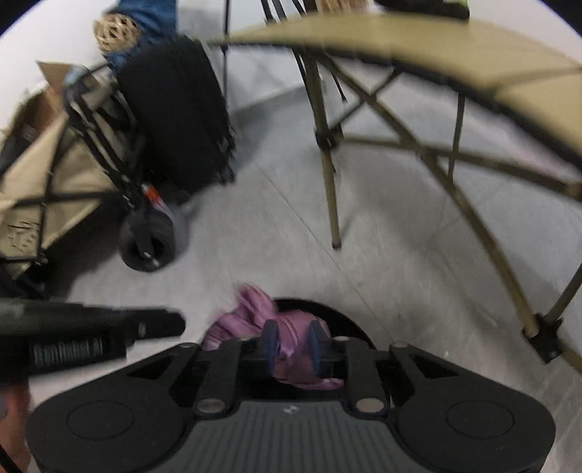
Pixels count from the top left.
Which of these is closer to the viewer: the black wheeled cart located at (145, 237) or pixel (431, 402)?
pixel (431, 402)
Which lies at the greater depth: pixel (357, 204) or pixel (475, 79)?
pixel (357, 204)
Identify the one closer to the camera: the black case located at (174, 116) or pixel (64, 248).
black case located at (174, 116)
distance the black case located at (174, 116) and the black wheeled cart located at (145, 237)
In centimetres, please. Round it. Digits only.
36
